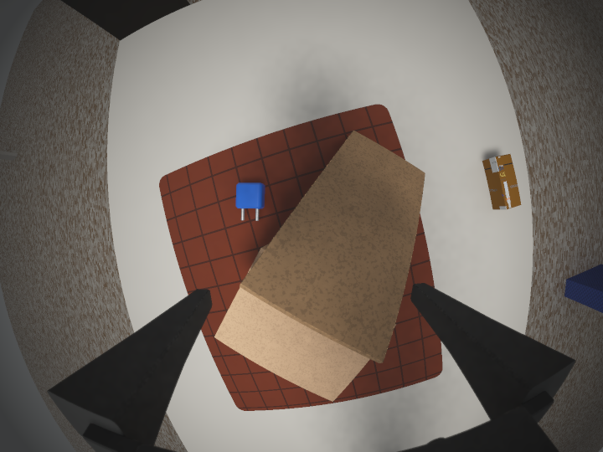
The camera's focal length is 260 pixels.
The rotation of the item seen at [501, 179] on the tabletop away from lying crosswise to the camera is 76 deg.
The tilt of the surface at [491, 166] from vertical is 0 deg.
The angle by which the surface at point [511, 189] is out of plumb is 90 deg.
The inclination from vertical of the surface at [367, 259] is 45 deg.
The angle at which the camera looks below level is 82 deg.
